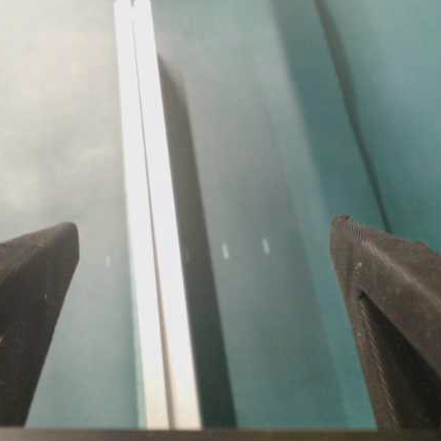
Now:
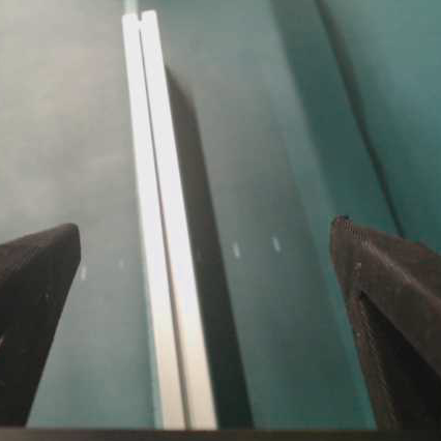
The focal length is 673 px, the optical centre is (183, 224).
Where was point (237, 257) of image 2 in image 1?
[226, 258]
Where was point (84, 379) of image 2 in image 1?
[67, 379]
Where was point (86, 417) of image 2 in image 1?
[68, 418]
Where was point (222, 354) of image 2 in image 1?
[207, 357]
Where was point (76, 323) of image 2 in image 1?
[60, 321]
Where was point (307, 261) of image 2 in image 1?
[297, 264]
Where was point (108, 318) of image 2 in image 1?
[92, 316]
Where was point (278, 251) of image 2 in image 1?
[268, 253]
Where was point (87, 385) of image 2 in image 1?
[70, 385]
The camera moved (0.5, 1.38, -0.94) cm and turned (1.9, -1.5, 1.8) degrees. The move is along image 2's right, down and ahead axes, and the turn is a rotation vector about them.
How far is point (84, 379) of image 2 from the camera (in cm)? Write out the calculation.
Same point in image 1: (67, 379)
Lens distortion: small
With the camera's turn undone = (67, 379) rotated by (-1.9, 1.5, -1.8) degrees = (89, 405)
Shift in y = 405 - 379 = 26 px
Pixels from centre = 405 - 224 = 181 px
Depth = (focal length * move down - pixels from centre * move ahead) / shift = (673 * 1.38 - 181 * (-0.94)) / 26 = (928.74 - (-170.14)) / 26 = 1098.88 / 26 = 42.3 cm
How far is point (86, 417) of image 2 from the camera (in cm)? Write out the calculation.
Same point in image 1: (68, 418)
Lens distortion: small
With the camera's turn undone = (68, 418) rotated by (-1.9, 1.5, -1.8) degrees = (91, 445)
Shift in y = 445 - 417 = 28 px
Pixels from centre = 445 - 224 = 221 px
Depth = (focal length * move down - pixels from centre * move ahead) / shift = (673 * 1.38 - 221 * (-0.94)) / 28 = (928.74 - (-207.74)) / 28 = 1136.48 / 28 = 40.6 cm
